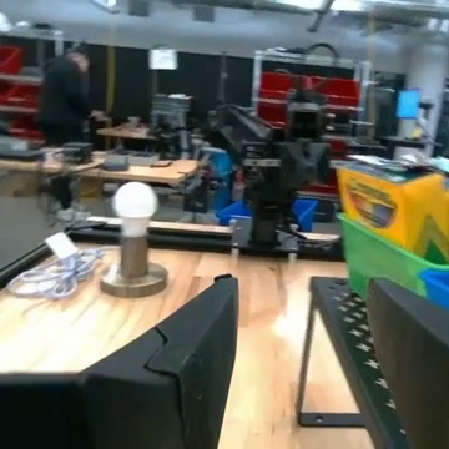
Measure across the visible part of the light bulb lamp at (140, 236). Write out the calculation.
Real span ≈ 15.7 cm
Endpoints: (131, 297), (149, 186)
Apparent span = √((149 − 131)² + (297 − 186)²) = 112 px
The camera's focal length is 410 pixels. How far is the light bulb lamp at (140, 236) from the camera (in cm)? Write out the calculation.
Distance from the camera = focal length × real span ÷ apparent span = 410 × 15.7 ÷ 112 = 57.5 cm
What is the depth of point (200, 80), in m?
4.18
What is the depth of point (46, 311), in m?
0.51
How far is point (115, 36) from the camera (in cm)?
429.8
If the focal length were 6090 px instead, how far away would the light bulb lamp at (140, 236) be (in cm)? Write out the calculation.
Distance from the camera = focal length × real span ÷ apparent span = 6090 × 15.7 ÷ 112 = 853.7 cm
